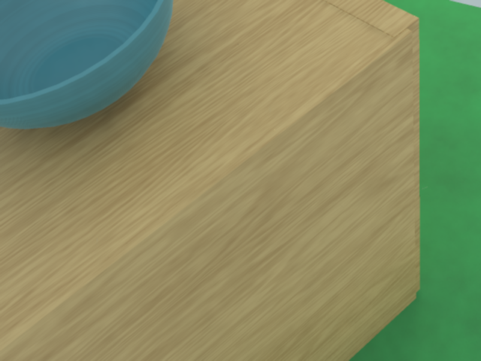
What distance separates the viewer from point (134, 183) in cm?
28.4

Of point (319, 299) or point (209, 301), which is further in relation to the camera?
point (319, 299)

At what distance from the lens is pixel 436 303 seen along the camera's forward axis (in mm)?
525

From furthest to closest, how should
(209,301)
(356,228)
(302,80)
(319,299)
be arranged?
(319,299), (356,228), (209,301), (302,80)

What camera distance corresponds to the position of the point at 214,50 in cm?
32.8

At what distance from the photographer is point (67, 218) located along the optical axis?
280mm

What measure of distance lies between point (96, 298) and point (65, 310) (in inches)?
0.56

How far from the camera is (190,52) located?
0.332 meters

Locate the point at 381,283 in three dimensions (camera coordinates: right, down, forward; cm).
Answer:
(10.7, 7.9, 46.3)

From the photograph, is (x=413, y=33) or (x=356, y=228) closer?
(x=413, y=33)

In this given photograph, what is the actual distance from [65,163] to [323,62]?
13.8 centimetres

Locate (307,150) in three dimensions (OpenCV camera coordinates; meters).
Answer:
(0.034, -0.015, 0.303)

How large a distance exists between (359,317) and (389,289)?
33mm

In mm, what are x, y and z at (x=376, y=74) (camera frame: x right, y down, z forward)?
(68, -53, 303)

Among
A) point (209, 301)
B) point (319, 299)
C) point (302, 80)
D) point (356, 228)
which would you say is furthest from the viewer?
point (319, 299)

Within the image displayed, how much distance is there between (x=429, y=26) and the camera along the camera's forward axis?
0.732m

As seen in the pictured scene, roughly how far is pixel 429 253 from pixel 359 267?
16.1 cm

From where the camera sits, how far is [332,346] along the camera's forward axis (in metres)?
0.472

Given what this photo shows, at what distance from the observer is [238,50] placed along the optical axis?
0.324 meters

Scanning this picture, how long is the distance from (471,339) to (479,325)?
1.4 centimetres

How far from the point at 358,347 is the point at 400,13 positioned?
30.3 cm

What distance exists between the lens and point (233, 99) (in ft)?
0.991

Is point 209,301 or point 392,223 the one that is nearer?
point 209,301
